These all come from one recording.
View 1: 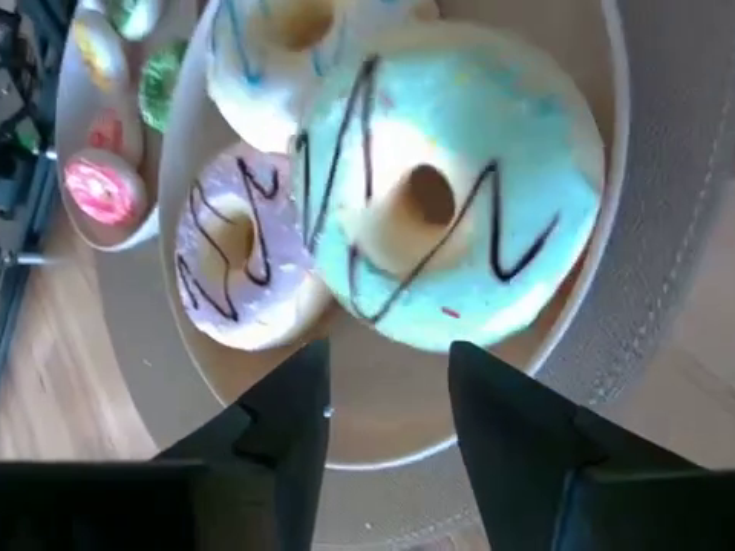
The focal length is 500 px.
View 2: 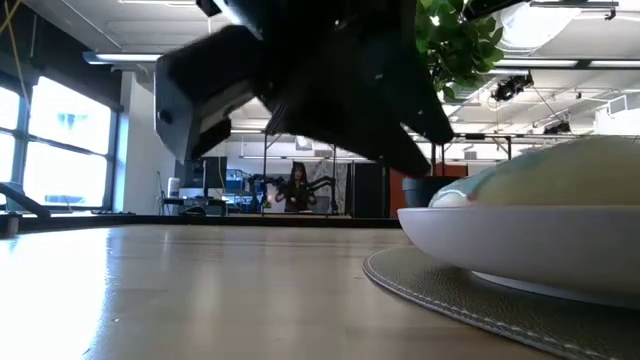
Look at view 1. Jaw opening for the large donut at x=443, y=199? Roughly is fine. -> 8 cm wide.
